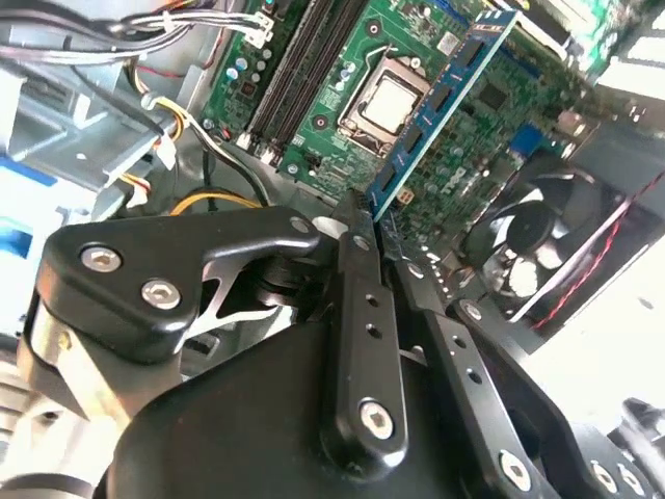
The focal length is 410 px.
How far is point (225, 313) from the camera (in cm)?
10.5
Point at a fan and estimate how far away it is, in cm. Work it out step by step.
Location: (534, 228)
Edge pixels: (489, 287), (585, 174)
Size in pixels = √((585 − 489)² + (287 − 174)²) = 148 px
Actual size ≈ 9.0 cm
Depth = focal length × actual size / size in pixels = 410 × 9.0 / 148 = 24.9 cm
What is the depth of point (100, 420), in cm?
7.1
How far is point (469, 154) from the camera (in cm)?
33.7
